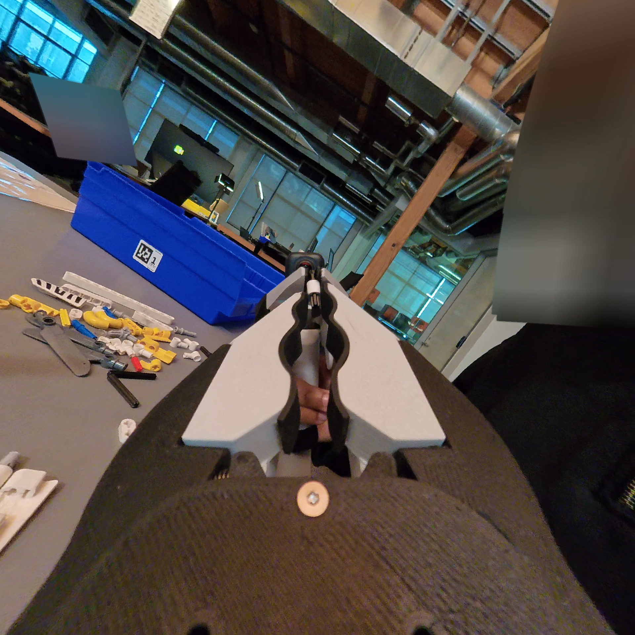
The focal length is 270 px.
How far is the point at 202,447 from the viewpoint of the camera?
0.207ft

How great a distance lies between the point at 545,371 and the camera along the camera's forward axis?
0.780 ft

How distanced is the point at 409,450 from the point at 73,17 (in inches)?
327.92

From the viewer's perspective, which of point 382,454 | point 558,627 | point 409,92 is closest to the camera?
point 558,627

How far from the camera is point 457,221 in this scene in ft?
12.118

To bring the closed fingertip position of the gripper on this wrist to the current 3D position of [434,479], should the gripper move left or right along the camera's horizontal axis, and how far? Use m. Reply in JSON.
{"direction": "right", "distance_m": 0.025}

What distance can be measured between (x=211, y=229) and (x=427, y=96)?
8.649ft

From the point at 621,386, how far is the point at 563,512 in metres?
0.097

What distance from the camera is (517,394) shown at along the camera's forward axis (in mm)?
246

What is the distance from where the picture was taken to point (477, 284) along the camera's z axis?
3576mm

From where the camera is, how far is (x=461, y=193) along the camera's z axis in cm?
292.3

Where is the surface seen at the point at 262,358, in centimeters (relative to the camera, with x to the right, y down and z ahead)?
(-1.8, 1.4, 8.8)

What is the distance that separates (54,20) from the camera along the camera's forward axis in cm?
486.4

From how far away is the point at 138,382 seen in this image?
0.194m

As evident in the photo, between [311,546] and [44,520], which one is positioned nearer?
[311,546]

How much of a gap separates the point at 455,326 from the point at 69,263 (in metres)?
3.755

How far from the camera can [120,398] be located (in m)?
0.173

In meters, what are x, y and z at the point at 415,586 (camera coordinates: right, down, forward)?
(0.015, 0.041, 0.040)

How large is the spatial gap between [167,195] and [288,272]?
2347 mm

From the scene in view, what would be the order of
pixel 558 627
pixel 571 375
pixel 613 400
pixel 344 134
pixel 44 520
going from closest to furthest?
1. pixel 558 627
2. pixel 44 520
3. pixel 613 400
4. pixel 571 375
5. pixel 344 134

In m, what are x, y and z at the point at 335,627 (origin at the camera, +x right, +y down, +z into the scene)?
(0.002, 0.043, 0.037)

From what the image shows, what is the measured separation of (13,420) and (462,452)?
0.622ft

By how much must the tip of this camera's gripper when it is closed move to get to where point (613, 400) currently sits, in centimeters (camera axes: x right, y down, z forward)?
(20.7, 7.2, 3.4)

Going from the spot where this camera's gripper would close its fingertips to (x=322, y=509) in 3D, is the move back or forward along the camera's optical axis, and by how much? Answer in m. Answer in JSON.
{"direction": "back", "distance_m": 0.101}

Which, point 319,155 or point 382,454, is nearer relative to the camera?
point 382,454

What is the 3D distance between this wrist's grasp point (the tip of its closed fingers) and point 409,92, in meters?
3.009

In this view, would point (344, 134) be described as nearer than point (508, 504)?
No
